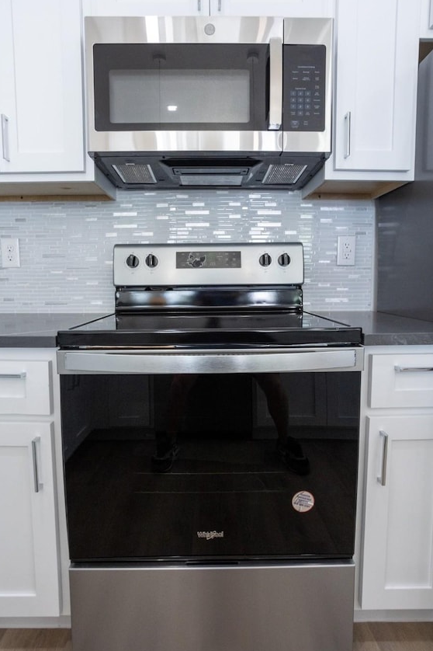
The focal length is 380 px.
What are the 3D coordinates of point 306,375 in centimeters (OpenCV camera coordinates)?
(24, 13, 101)

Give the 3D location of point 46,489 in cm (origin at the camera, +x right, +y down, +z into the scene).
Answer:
(-47, 45, 107)

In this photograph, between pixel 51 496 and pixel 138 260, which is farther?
pixel 138 260

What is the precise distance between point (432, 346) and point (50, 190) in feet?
4.60

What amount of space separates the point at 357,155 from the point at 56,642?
1.75 m

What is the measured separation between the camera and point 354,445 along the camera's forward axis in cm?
105

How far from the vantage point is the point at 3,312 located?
1548mm

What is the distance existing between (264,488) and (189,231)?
38.1 inches

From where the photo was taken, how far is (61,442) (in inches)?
41.5

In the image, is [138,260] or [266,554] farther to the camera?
[138,260]

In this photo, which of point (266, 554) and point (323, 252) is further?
point (323, 252)

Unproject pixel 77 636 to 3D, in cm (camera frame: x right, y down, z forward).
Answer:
(-38, 84, 108)

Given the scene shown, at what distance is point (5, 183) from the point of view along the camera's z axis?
4.23ft

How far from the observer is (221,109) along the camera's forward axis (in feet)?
3.73

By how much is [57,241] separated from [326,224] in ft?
3.58

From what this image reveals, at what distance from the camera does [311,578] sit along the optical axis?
1.08 m

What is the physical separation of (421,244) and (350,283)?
333 millimetres

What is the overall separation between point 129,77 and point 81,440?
3.49 ft

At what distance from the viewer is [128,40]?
43.0 inches

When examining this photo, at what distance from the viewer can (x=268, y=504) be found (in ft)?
3.45

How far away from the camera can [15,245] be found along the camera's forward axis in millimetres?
1514
